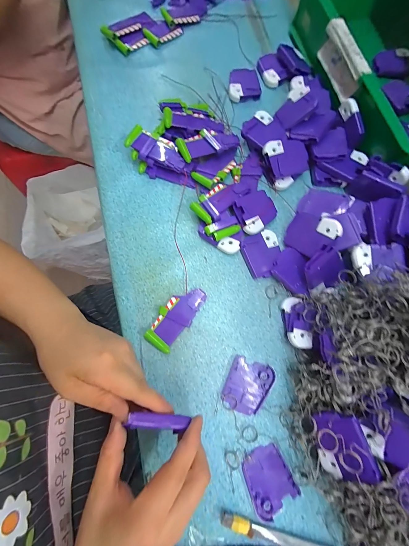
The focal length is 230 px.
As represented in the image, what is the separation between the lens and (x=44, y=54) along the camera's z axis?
0.486m

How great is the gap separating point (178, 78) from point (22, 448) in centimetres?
53.7

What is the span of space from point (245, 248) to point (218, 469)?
266 mm

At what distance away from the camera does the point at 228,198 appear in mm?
327

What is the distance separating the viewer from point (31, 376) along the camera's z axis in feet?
0.765

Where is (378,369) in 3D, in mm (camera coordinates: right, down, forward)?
(158, 88, 212)

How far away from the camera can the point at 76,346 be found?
207 mm

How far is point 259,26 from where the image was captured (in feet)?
1.417

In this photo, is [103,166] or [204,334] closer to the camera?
[204,334]

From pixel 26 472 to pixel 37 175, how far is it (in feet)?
2.490

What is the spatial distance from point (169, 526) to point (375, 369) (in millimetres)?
212

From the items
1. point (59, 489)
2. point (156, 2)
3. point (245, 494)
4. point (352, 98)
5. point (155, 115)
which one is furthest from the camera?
point (156, 2)

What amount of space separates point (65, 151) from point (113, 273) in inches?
19.60

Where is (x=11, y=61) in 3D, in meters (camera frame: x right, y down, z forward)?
(-0.376, -0.413, 0.457)

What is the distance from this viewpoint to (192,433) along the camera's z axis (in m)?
0.205

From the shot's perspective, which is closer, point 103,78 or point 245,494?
point 245,494

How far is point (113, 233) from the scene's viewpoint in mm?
330

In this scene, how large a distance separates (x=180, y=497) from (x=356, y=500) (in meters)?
0.169

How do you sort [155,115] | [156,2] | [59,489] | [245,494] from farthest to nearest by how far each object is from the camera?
[156,2], [155,115], [245,494], [59,489]

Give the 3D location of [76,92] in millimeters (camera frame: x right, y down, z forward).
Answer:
(-304, -428, 556)

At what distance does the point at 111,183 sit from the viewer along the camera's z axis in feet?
1.144

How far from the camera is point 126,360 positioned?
21.1 centimetres
